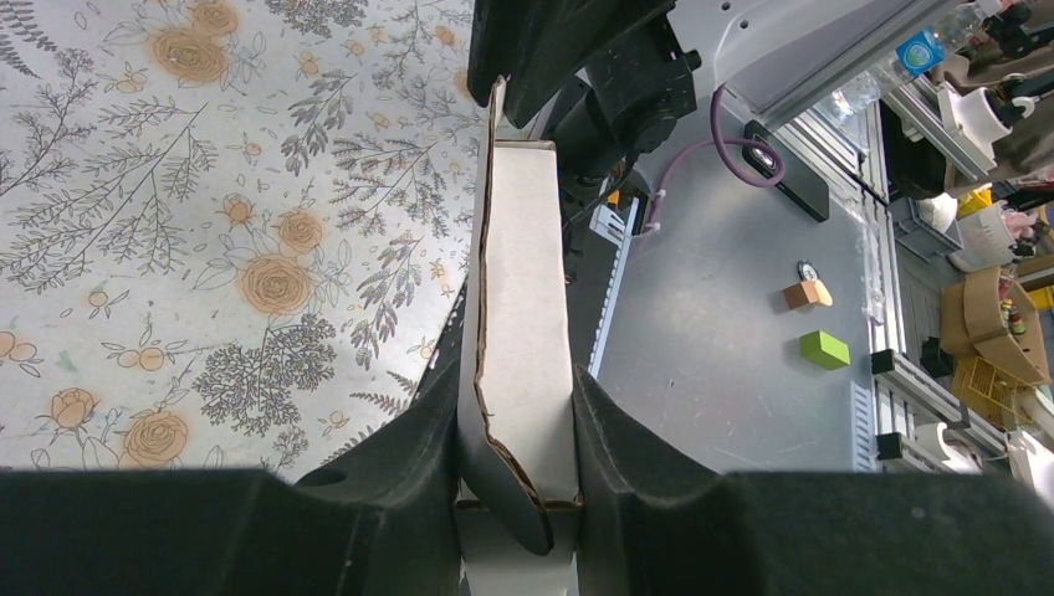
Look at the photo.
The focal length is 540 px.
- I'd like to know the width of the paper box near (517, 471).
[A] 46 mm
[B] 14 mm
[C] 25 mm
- [C] 25 mm
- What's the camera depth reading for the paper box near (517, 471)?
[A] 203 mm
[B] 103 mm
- [B] 103 mm
